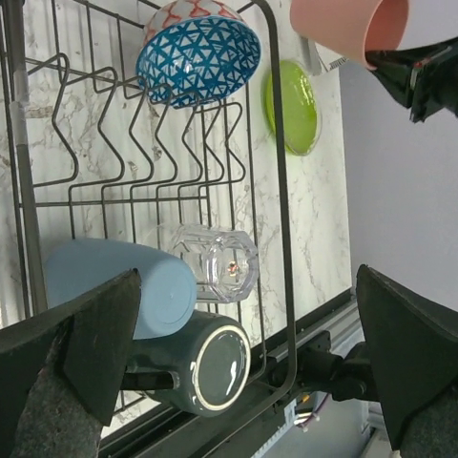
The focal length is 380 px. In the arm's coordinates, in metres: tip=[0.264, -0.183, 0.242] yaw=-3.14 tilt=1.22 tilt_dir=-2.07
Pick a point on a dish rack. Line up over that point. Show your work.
Dish rack: at (109, 164)
Going straight down, the gripper lands at: (14, 271)
Offset right in the image ~ 0.076 m
Offset up in the image ~ 0.101 m
Image right, in the arm's axes = (cos(yaw), sin(yaw)) = (cos(-3.14), sin(-3.14)) = (-1.000, -0.002)
Image up, in the arm's axes = (-sin(yaw), cos(yaw)) = (0.002, -1.000)
Move = offset right * image right + offset up * image up = 0.076 * (-1.000, -0.002) + 0.101 * (0.002, -1.000) = (-0.076, -0.101) m
Goal = tip + move = (0.264, -0.183) + (-0.076, -0.101) = (0.188, -0.284) m
Length of the move = sqrt((-0.076)**2 + (-0.101)**2) = 0.126 m
Lined up before moving (within 0.02 m)? 0.126 >= 0.02, so no
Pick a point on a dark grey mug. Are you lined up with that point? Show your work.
Dark grey mug: at (204, 357)
Going straight down, the gripper lands at: (14, 271)
Offset right in the image ~ 0.106 m
Offset up in the image ~ -0.070 m
Image right, in the arm's axes = (cos(yaw), sin(yaw)) = (cos(-3.14), sin(-3.14)) = (-1.000, -0.002)
Image up, in the arm's axes = (-sin(yaw), cos(yaw)) = (0.002, -1.000)
Move = offset right * image right + offset up * image up = 0.106 * (-1.000, -0.002) + (-0.070) * (0.002, -1.000) = (-0.106, 0.070) m
Goal = tip + move = (0.264, -0.183) + (-0.106, 0.070) = (0.158, -0.113) m
Length of the move = sqrt((-0.106)**2 + 0.070**2) = 0.127 m
Lined up (within 0.02 m)? 0.127 >= 0.02, so no
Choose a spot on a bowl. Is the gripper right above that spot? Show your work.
Bowl: at (200, 52)
Going straight down, the gripper lands at: (14, 271)
Offset right in the image ~ 0.139 m
Offset up in the image ~ 0.221 m
Image right, in the arm's axes = (cos(yaw), sin(yaw)) = (cos(-3.14), sin(-3.14)) = (-1.000, -0.002)
Image up, in the arm's axes = (-sin(yaw), cos(yaw)) = (0.002, -1.000)
Move = offset right * image right + offset up * image up = 0.139 * (-1.000, -0.002) + 0.221 * (0.002, -1.000) = (-0.139, -0.221) m
Goal = tip + move = (0.264, -0.183) + (-0.139, -0.221) = (0.125, -0.404) m
Length of the move = sqrt((-0.139)**2 + (-0.221)**2) = 0.261 m
Lined up (within 0.02 m)? 0.261 >= 0.02, so no
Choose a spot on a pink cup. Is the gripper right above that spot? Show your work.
Pink cup: at (353, 28)
Going straight down, the gripper lands at: (14, 271)
Offset right in the image ~ 0.266 m
Offset up in the image ~ 0.270 m
Image right, in the arm's axes = (cos(yaw), sin(yaw)) = (cos(-3.14), sin(-3.14)) = (-1.000, -0.002)
Image up, in the arm's axes = (-sin(yaw), cos(yaw)) = (0.002, -1.000)
Move = offset right * image right + offset up * image up = 0.266 * (-1.000, -0.002) + 0.270 * (0.002, -1.000) = (-0.265, -0.271) m
Goal = tip + move = (0.264, -0.183) + (-0.265, -0.271) = (-0.001, -0.454) m
Length of the move = sqrt((-0.265)**2 + (-0.271)**2) = 0.379 m
Lined up (within 0.02 m)? 0.379 >= 0.02, so no
